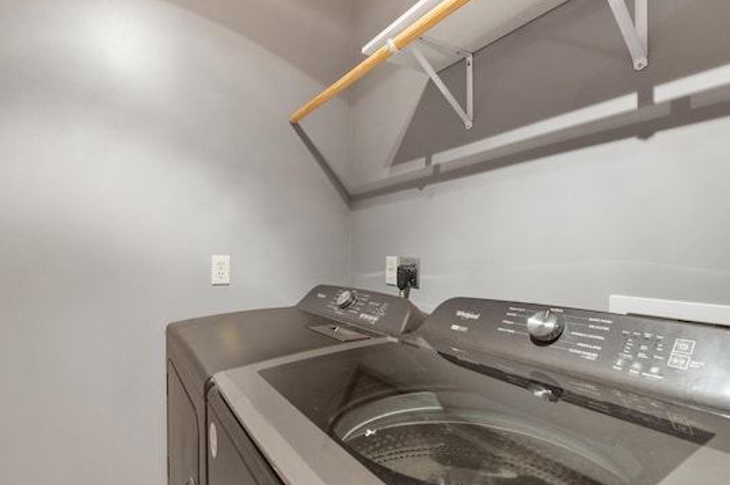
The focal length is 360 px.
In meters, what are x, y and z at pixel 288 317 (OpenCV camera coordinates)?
(-0.27, 0.27, 1.27)

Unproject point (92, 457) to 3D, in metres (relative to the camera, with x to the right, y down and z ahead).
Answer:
(-1.02, 0.81, 1.31)

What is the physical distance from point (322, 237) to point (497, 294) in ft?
3.17

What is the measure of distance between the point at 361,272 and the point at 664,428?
4.68 feet

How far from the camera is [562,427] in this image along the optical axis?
1.68 ft

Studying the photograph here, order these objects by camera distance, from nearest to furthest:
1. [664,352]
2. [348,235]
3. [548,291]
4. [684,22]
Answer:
[664,352] < [684,22] < [548,291] < [348,235]

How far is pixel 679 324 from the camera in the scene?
58 centimetres

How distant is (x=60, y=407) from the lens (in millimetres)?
1268

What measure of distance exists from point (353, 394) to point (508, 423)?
0.87ft

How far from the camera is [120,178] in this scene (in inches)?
54.8

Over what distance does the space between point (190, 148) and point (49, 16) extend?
592 mm

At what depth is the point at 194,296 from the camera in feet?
4.96

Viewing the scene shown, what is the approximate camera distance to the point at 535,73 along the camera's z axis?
106 centimetres

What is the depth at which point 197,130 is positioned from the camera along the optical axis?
1545 mm

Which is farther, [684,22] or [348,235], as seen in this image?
[348,235]

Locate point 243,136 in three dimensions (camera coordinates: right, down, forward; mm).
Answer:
(-547, -475, 1648)

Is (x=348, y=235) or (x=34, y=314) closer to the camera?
(x=34, y=314)

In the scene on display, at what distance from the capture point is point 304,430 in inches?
19.3

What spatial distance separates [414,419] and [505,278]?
66cm

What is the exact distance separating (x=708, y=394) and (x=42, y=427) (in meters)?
1.85

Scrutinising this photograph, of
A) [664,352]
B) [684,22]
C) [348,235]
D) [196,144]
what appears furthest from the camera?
[348,235]

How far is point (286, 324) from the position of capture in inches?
45.7

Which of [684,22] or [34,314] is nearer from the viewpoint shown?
[684,22]
